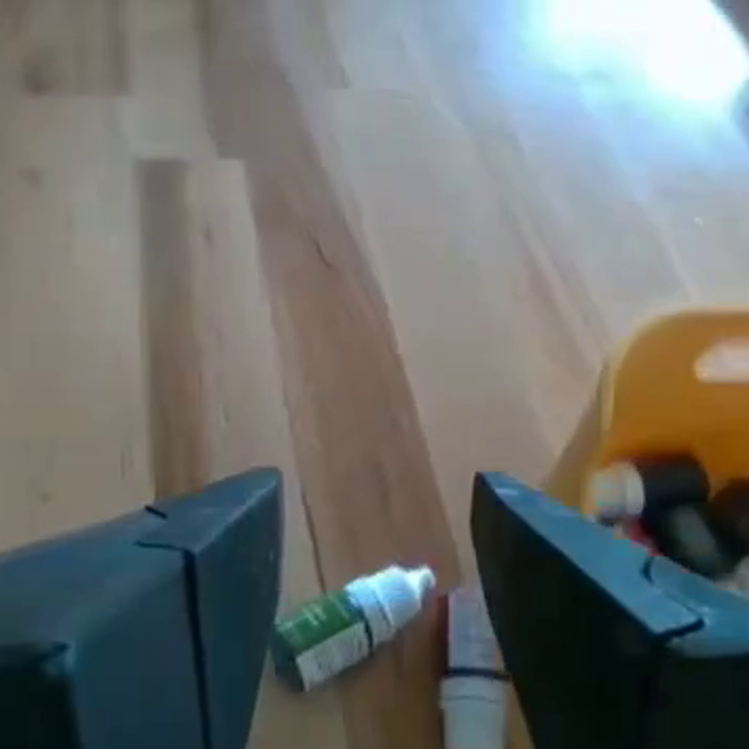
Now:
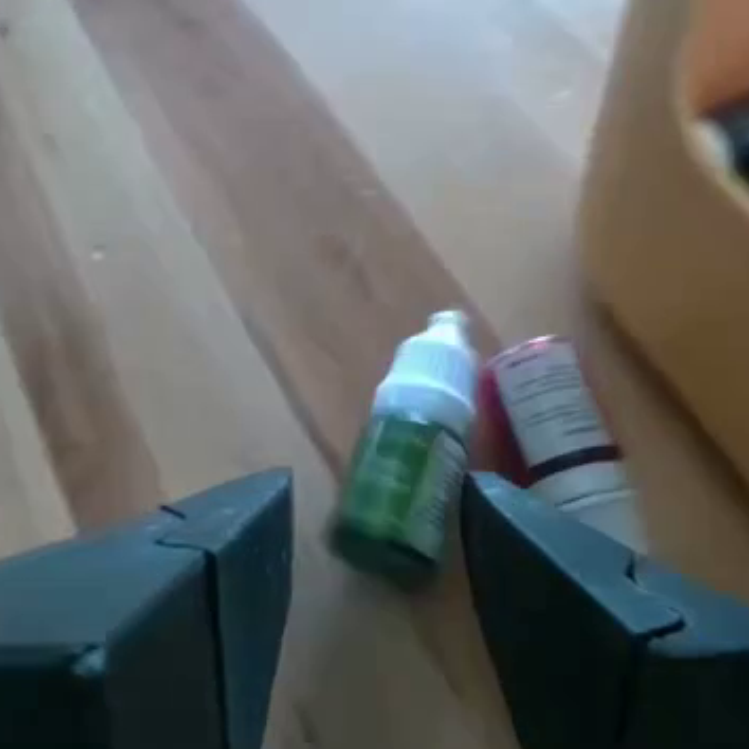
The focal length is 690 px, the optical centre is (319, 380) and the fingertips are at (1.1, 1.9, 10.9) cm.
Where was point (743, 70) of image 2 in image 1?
[677, 442]
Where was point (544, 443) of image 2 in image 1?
[463, 655]
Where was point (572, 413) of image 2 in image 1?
[484, 643]
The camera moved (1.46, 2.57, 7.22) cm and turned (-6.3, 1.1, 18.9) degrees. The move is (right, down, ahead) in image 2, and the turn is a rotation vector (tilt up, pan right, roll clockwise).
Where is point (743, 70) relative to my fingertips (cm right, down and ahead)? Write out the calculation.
In image 1: (677, 442)
Lens distortion: small
With the camera's turn undone = (677, 442) rotated by (6.3, -1.1, -18.9) degrees = (651, 251)
Disparity in y = 251 - 70 = 181 px
Pixels from centre = 251 - 380 = -129 px
Depth = (focal length * move down - pixels from centre * move ahead) / disparity = (690 * 2.57 - (-129) * 7.22) / 181 = (1773.3 - (-931.38)) / 181 = 2704.68 / 181 = 14.9 cm
Right of the camera ≈ 9.3 cm
Down from the camera ≈ -6.8 cm
Offset = (right, down, depth) - fingertips = (9.3, -6.8, 14.9) - (1.1, 1.9, 10.9) = (8.2, -8.7, 4.0) cm
Between the fingers? no
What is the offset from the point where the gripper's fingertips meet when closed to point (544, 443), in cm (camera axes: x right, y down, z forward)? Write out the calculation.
In image 1: (463, 655)
Lens distortion: small
With the camera's turn undone = (463, 655) rotated by (6.3, -1.1, -18.9) degrees = (511, 515)
Disparity in y = 515 - 443 = 72 px
Pixels from centre = 515 - 380 = 135 px
Depth = (focal length * move down - pixels from centre * move ahead) / disparity = (690 * 2.57 - 135 * 7.22) / 72 = (1773.3 - 974.7) / 72 = 798.6 / 72 = 11.1 cm
Right of the camera = (x - centre x) * depth / focal length = (544 - 319) * 11.1 / 690 = 3.6 cm
Down from the camera = (y - centre y) * depth / focal length = (443 - 380) * 11.1 / 690 = 1.0 cm
Offset = (right, down, depth) - fingertips = (3.6, 1.0, 11.1) - (1.1, 1.9, 10.9) = (2.5, -0.9, 0.2) cm
Between the fingers? maybe
